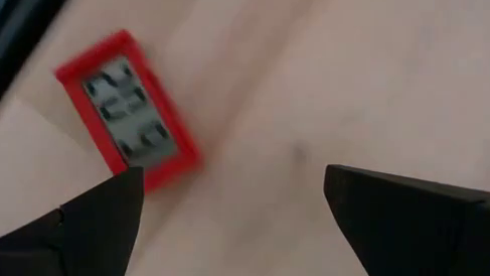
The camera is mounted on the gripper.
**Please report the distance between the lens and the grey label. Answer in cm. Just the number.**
13.2

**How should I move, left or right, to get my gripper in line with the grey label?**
left

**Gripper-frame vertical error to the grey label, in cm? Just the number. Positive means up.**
0.9

